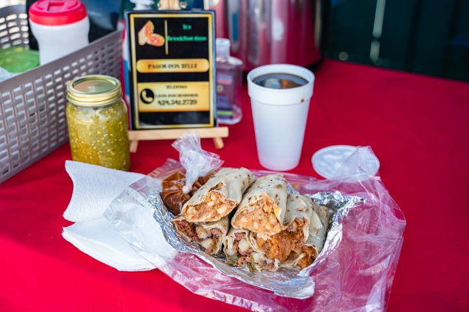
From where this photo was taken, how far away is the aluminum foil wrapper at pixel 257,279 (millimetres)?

817 millimetres

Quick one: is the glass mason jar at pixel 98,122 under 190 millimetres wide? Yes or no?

yes

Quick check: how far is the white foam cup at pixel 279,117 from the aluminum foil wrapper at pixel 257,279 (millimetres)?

265 millimetres

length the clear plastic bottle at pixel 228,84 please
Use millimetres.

138 millimetres

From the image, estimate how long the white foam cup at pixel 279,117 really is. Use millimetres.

149 millimetres

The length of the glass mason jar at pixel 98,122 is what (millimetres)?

127 millimetres

